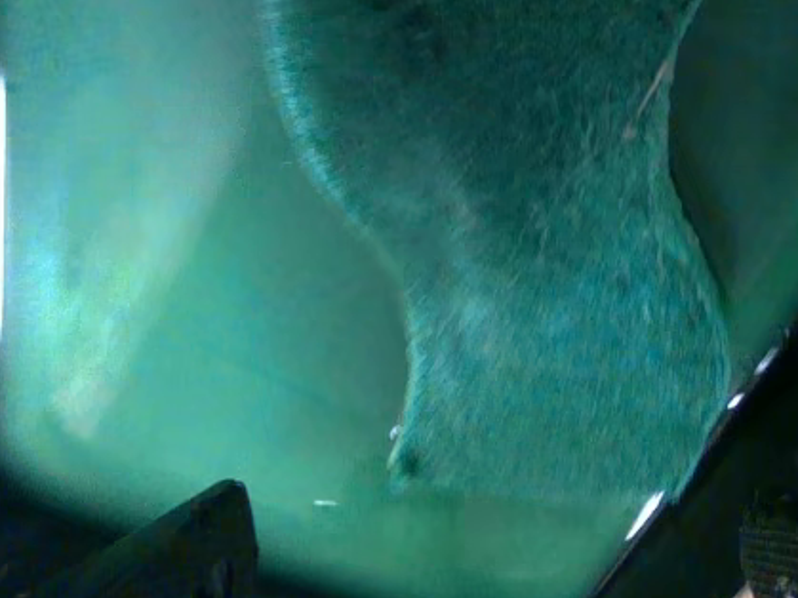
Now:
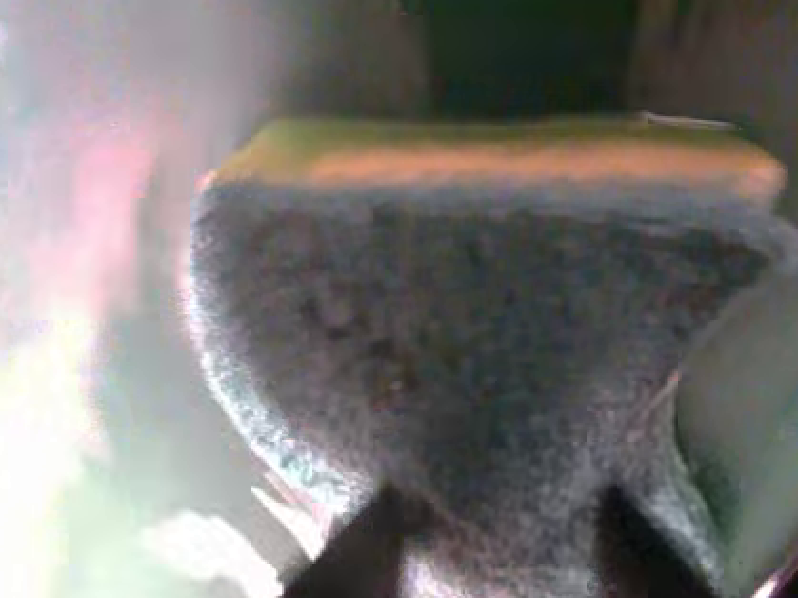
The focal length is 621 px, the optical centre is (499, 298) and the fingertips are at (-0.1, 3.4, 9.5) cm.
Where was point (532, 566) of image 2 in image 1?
[543, 260]
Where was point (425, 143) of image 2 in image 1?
out of view
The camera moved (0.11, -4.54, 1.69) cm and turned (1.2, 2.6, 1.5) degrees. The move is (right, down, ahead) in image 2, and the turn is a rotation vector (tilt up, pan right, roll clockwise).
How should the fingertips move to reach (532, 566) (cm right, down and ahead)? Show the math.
In image 1: (543, 260)
Lens distortion: small
Without the rotation = (543, 260) rotated by (-1.2, -2.6, -1.5) degrees = (514, 272)
Parallax in y = 272 − 566 = -294 px
Pixels from centre = 272 − 298 = -26 px
Depth = (focal length × move down − pixels from centre × move ahead) ÷ parallax = (621 × (-4.54) − (-26) × 1.69) ÷ (-294) = (-2819.34 − (-43.94)) ÷ (-294) = -2775.4 ÷ (-294) = 9.4 cm
Right of the camera = (x − centre x) × depth ÷ focal length = (532 − 499) × 9.4 ÷ 621 = 0.5 cm
Down from the camera = (y − centre y) × depth ÷ focal length = (566 − 298) × 9.4 ÷ 621 = 4.1 cm
Offset = (right, down, depth) − fingertips = (0.5, 4.1, 9.4) − (-0.1, 3.4, 9.5) = (0.6, 0.7, -0.1) cm
If I closed now, would that point be between the fingertips? yes
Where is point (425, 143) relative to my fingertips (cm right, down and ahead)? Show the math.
In image 1: out of view, so can't triangulate
Depth ≈ 7.9 cm
Right of the camera = (x − centre x) × depth ÷ focal length = (425 − 499) × 7.9 ÷ 621 = -0.9 cm
Down from the camera = (y − centre y) × depth ÷ focal length = (143 − 298) × 7.9 ÷ 621 = -2.0 cm
Offset = (right, down, depth) − fingertips = (-0.9, -2.0, 7.9) − (-0.1, 3.4, 9.5) = (-0.8, -5.4, -1.6) cm
If I closed now, would that point be between the fingertips? no
